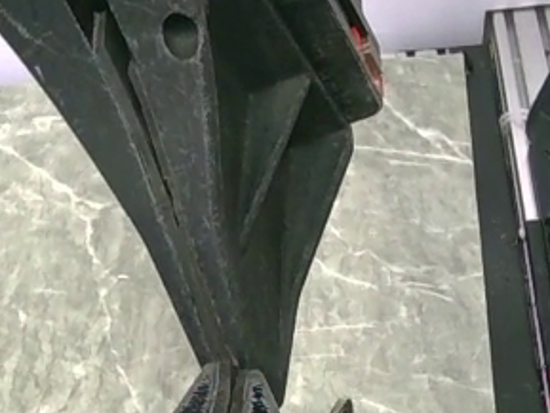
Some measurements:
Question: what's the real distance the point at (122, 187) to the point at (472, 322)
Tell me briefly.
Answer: They're about 40.6 cm apart.

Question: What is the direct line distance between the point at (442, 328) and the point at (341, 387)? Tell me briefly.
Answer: Around 8.4 cm, point to point.

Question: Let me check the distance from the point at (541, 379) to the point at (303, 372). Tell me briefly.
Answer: About 15.8 cm apart.

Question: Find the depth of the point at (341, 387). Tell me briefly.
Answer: Looks like 49.5 cm.

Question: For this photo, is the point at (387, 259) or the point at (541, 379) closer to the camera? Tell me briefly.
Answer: The point at (541, 379), it seems.

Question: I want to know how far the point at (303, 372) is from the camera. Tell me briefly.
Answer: I'd estimate 50.8 cm.

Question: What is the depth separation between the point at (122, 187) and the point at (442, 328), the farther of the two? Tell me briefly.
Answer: Around 36.0 cm, I think.

